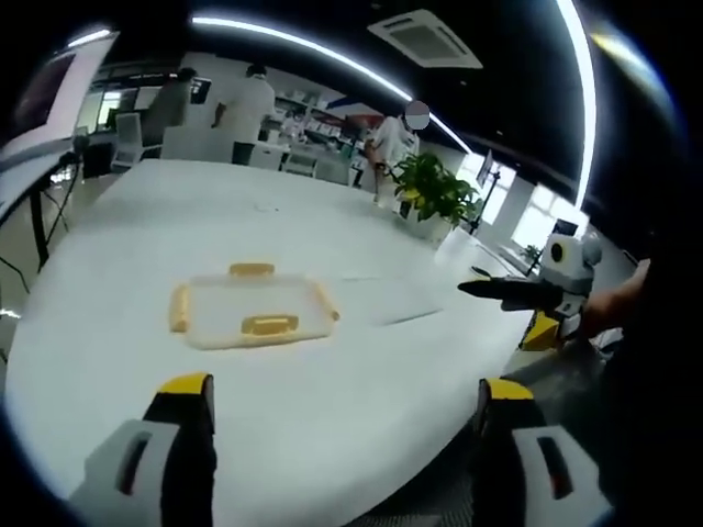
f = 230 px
Operator: Does the camera see the white desk at (328, 427) at a greater distance than the point at (307, 87)?
(A) No
(B) Yes
Robot: A
Operator: What's the distance to the point at (457, 311) from the camera position?
(A) 0.232 m
(B) 0.165 m
(C) 0.458 m
(D) 0.326 m
Robot: C
Operator: Depth estimate for the point at (546, 231), please.
(A) 3.864 m
(B) 2.301 m
Robot: A
Operator: The point at (353, 235) is how far from the camera?
(A) 0.604 m
(B) 0.387 m
Robot: A
Operator: How far back from the lens is the point at (460, 401)?
(A) 0.118 m
(B) 0.057 m
(C) 0.028 m
(D) 0.244 m
Robot: D
Operator: Need depth of the point at (342, 257) from the camera.
(A) 0.786 m
(B) 0.276 m
(C) 0.466 m
Robot: C
Operator: Check: the point at (242, 298) nearer than 0.1 m to camera?
(A) Yes
(B) No
Robot: B
